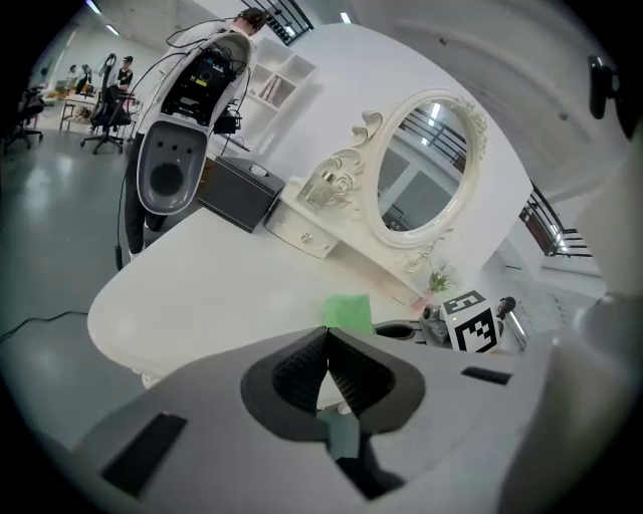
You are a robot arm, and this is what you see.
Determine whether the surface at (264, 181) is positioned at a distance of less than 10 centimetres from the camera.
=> no
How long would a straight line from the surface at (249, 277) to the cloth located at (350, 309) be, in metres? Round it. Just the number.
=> 0.15
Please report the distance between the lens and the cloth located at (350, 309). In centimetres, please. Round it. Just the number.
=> 22
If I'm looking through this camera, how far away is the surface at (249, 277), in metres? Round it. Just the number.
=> 0.20
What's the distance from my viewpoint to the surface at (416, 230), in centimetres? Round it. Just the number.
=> 61
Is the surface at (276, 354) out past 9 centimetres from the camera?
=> no
